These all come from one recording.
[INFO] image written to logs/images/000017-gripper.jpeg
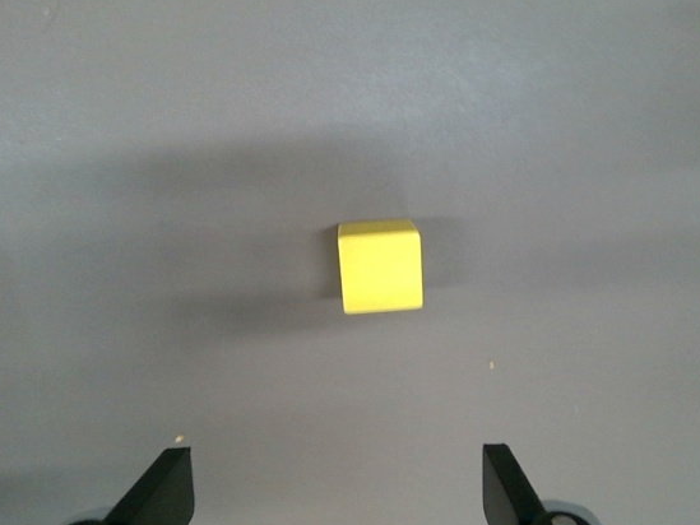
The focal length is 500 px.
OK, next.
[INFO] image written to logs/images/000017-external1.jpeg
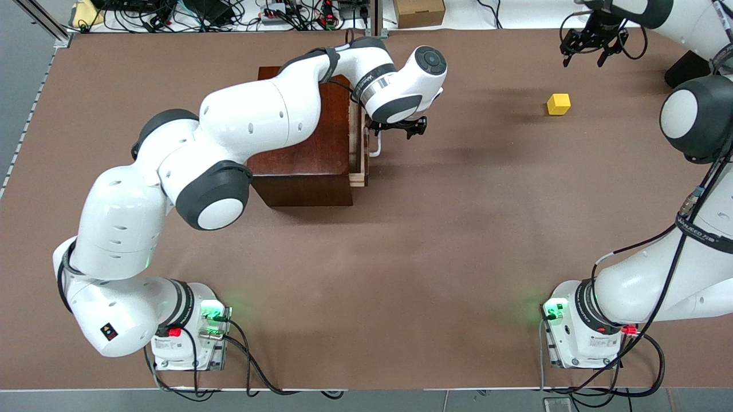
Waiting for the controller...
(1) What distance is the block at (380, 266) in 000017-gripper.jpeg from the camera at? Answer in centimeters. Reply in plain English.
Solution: Its depth is about 29.8 cm.
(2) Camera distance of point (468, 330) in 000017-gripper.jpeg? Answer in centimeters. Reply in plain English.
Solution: That's 36.0 cm.
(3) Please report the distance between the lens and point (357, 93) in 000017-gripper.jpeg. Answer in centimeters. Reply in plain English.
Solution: About 31.8 cm from the camera.
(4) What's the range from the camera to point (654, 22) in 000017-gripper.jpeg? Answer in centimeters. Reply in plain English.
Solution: Looks like 30.5 cm.
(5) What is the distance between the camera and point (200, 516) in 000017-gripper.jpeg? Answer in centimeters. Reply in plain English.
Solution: Looks like 40.1 cm.
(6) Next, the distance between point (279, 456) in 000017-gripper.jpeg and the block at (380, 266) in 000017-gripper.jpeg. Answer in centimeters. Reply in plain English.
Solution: Somewhere around 19.0 cm.
